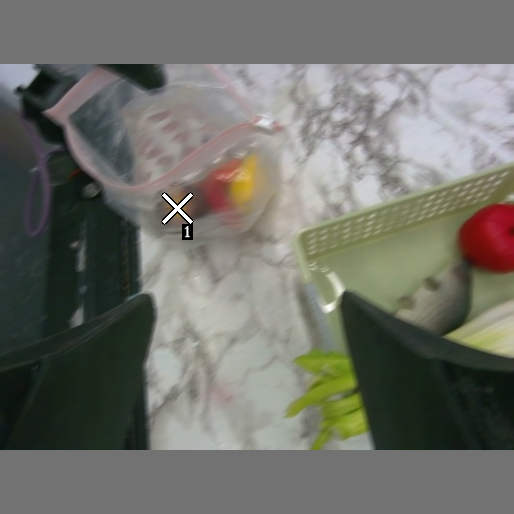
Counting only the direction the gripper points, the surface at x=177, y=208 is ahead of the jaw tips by 5 inches.
